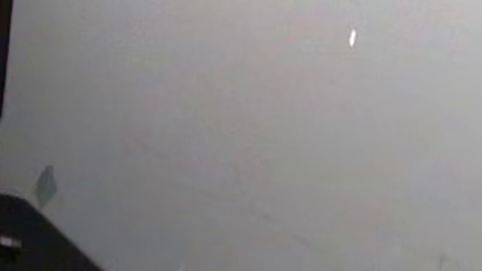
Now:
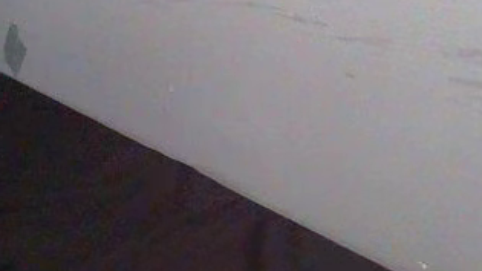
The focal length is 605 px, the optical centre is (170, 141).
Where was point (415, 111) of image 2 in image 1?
out of view
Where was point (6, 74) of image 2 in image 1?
[32, 204]
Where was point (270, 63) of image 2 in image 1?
out of view
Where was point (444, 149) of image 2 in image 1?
out of view
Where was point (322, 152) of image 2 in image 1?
out of view
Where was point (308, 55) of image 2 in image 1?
out of view
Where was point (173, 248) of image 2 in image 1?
out of view
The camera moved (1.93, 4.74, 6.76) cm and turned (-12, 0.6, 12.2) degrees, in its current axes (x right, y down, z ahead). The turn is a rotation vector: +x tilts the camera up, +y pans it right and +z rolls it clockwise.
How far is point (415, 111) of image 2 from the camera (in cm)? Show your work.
In image 1: out of view, so can't triangulate
Depth ≈ 41.9 cm
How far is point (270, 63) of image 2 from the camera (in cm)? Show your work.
In image 1: out of view, so can't triangulate
Depth ≈ 50.7 cm
